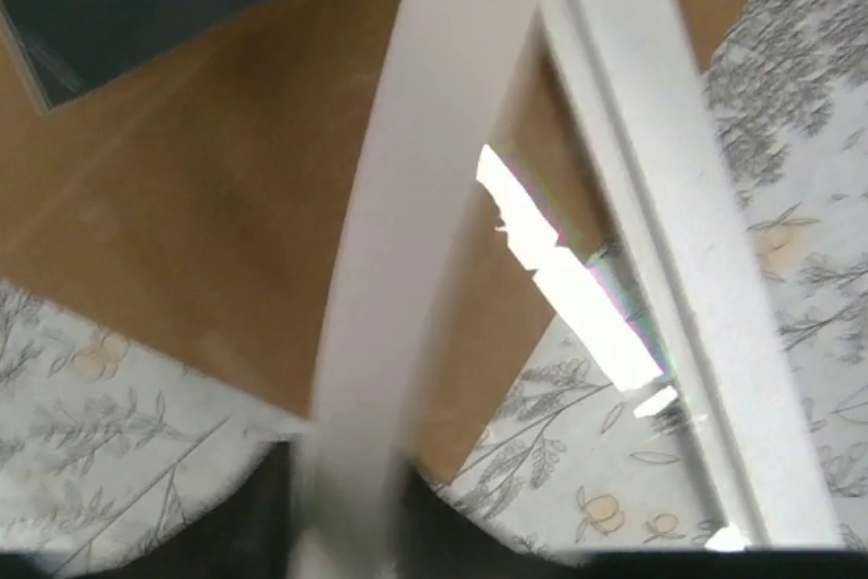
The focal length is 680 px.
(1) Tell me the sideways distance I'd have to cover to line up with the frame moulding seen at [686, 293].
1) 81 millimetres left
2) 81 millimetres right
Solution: 2) 81 millimetres right
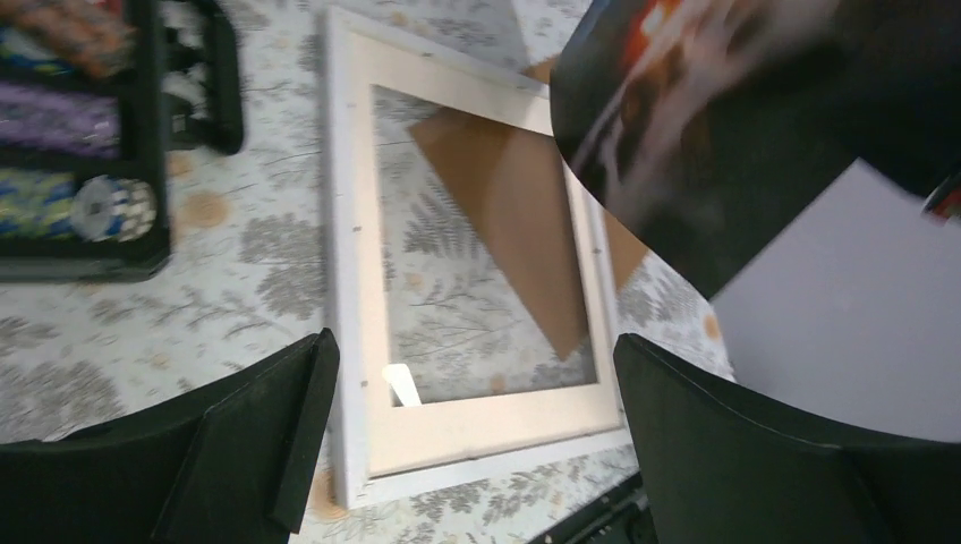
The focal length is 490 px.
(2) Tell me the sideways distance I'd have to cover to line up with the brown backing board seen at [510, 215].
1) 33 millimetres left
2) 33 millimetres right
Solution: 2) 33 millimetres right
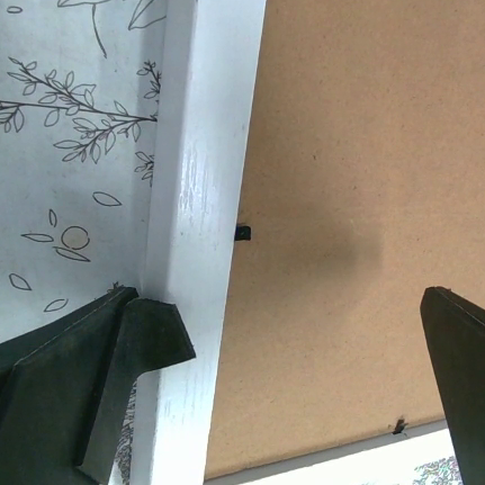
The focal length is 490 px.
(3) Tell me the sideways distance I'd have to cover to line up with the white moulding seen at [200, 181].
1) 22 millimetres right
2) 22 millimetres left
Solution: 2) 22 millimetres left
